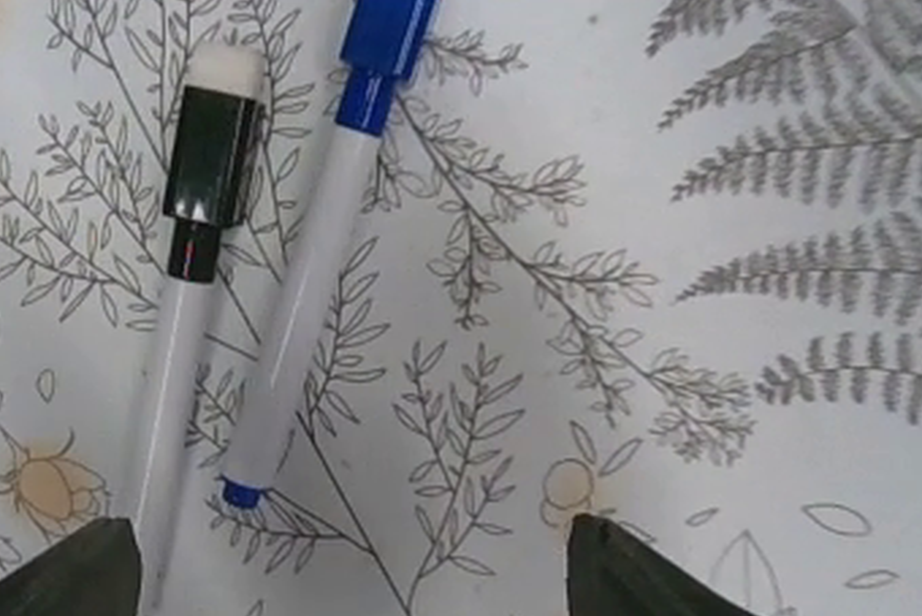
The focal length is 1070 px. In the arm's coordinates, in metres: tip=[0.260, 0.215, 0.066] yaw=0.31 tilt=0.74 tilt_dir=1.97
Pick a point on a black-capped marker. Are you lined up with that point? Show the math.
Black-capped marker: at (202, 259)
Where the gripper would land if it went straight down: (376, 468)
Gap right in the image ≈ -0.030 m
Gap up in the image ≈ 0.039 m
Image right, in the arm's axes = (cos(yaw), sin(yaw)) = (cos(0.31), sin(0.31)) = (0.952, 0.305)
Image up, in the arm's axes = (-sin(yaw), cos(yaw)) = (-0.305, 0.952)
Move = gap right · image right + gap up · image up = -0.030 · (0.952, 0.305) + 0.039 · (-0.305, 0.952) = (-0.040, 0.028) m
Target = tip + move = (0.260, 0.215) + (-0.040, 0.028) = (0.220, 0.243) m
Distance to move = √((-0.040)² + 0.028²) = 0.049 m
Lined up (within 0.02 m)? 0.049 ≥ 0.02, so no
